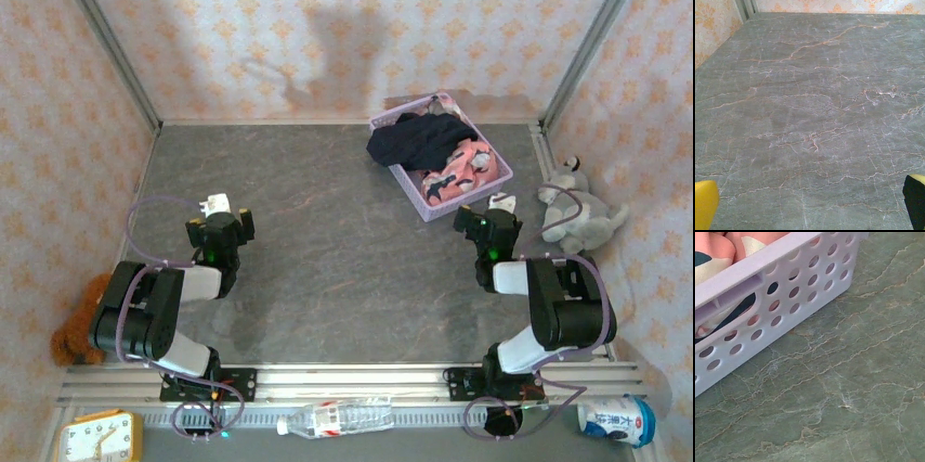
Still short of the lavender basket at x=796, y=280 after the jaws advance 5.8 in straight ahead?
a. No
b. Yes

a

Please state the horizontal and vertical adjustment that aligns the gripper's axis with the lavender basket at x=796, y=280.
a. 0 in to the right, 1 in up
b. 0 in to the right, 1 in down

a

